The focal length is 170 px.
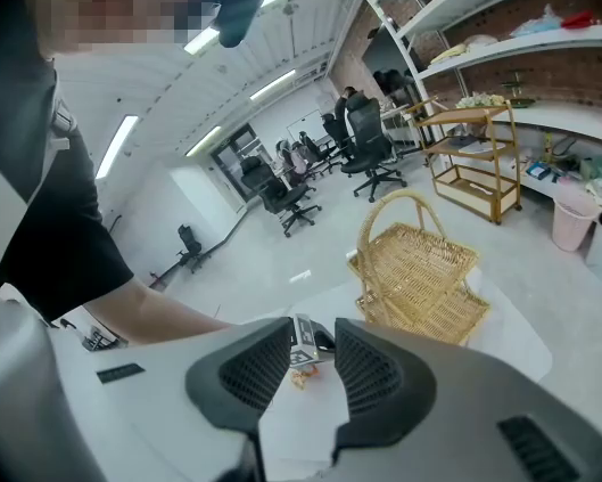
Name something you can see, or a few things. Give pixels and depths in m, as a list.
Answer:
- basket [418, 279]: 0.245 m

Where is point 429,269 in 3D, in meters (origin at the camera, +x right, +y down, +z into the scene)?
(0.215, 0.050, 0.244)

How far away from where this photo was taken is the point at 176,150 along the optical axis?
363.1cm

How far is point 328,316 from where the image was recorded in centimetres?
53.0

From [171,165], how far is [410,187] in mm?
4876

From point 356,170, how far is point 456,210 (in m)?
1.041

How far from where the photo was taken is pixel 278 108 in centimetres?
381.7

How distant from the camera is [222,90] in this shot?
8.610ft

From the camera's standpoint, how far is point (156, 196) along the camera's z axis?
352.3 cm

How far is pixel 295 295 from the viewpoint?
1.381 meters

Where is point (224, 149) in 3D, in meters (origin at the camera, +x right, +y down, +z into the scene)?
(-2.152, -2.510, 4.253)

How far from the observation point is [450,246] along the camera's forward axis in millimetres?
231

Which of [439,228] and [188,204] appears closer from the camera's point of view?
[439,228]

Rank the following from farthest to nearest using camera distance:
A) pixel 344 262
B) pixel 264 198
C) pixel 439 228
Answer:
pixel 264 198, pixel 344 262, pixel 439 228

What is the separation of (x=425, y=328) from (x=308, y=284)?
3.648 ft

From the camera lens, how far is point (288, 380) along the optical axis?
0.424 m

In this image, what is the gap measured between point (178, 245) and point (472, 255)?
17.282 ft

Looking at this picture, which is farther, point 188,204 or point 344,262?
point 188,204
